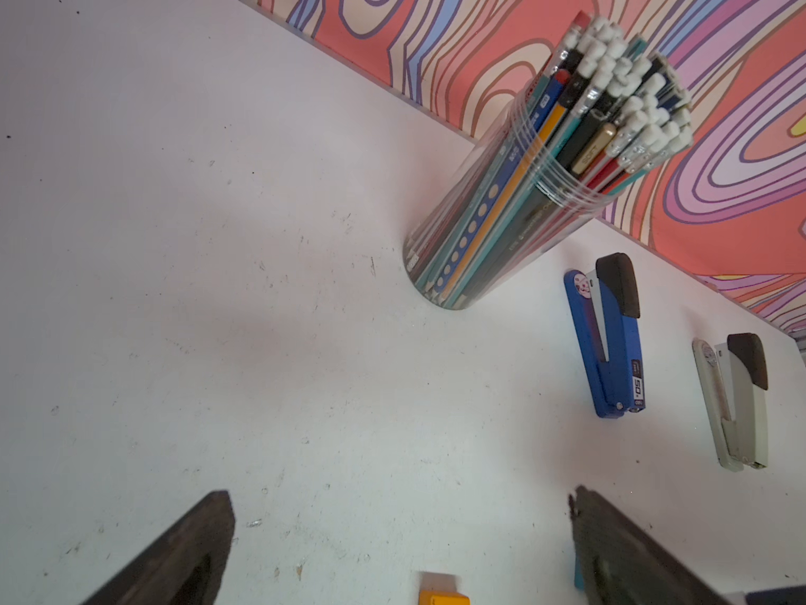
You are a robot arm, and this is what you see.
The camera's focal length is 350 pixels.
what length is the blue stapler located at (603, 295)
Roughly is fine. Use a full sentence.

The true length of the blue stapler located at (603, 295), not its pixel size, is 138 millimeters.

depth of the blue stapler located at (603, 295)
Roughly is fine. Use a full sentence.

The blue stapler located at (603, 295) sits 356 millimeters from the camera.

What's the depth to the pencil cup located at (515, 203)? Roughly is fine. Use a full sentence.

The pencil cup located at (515, 203) sits 210 millimeters from the camera.

